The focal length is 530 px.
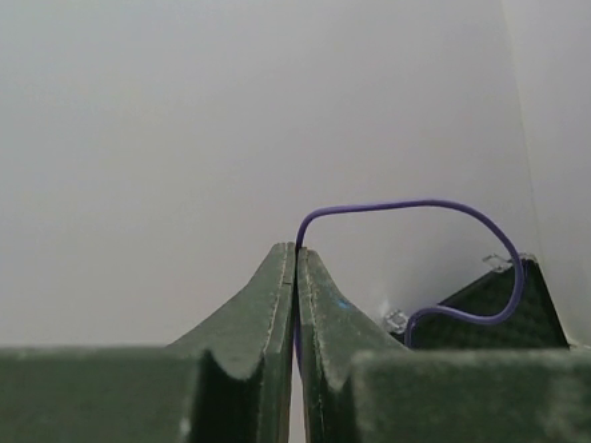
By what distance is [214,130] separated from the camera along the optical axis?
55.4 cm

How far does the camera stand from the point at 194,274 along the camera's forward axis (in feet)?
1.86

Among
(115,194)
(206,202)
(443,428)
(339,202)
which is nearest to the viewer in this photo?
(443,428)

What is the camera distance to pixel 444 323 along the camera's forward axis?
74.0 centimetres

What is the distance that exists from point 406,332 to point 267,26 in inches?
16.94

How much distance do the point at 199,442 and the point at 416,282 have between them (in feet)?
2.47

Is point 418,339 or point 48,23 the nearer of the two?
point 48,23

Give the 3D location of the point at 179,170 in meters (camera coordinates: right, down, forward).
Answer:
(-0.119, -0.053, 0.539)

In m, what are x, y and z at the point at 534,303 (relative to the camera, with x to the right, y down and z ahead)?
(0.363, 0.124, 0.794)

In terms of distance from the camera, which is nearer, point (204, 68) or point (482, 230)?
point (204, 68)

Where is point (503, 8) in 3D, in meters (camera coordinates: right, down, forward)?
(0.320, -0.326, 0.779)

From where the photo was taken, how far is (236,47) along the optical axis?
1.816 ft

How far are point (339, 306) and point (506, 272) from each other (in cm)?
73.7

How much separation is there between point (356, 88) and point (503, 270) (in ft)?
1.15

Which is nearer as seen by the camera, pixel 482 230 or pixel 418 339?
pixel 418 339

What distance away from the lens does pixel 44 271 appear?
482 mm

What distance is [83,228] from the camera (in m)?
0.49

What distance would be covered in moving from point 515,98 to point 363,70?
0.32 m

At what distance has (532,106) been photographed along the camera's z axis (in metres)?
0.82

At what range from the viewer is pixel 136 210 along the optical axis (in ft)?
1.71

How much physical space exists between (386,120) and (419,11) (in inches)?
6.16

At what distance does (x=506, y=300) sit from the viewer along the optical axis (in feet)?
2.55

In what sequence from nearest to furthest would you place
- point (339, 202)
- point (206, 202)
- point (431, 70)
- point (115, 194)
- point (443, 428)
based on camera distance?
point (443, 428), point (115, 194), point (206, 202), point (339, 202), point (431, 70)
